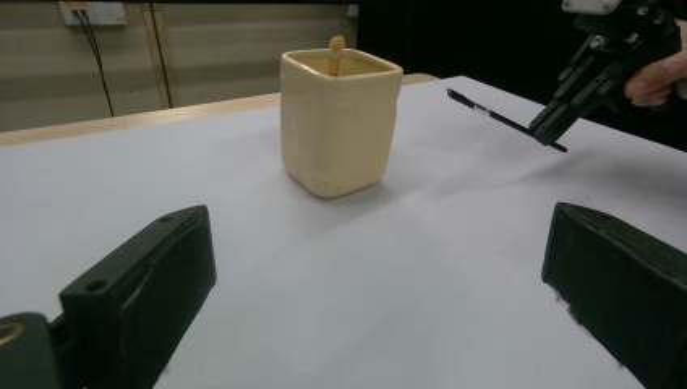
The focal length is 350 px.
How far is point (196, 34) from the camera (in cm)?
136.8
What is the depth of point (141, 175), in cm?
31.9
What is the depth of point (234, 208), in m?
0.293
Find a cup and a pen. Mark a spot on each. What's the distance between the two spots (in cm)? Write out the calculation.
Cup: at (337, 107), depth ≈ 25.8 cm
Pen: at (514, 125), depth ≈ 38.3 cm
Offset in the image plane ≈ 19.2 cm
Depth offset = 38.3 − 25.8 = 12.5 cm
Straight-line distance = √(offset in the image plane² + depth offset²) = √(19.2² + 12.5²) = 22.9 cm
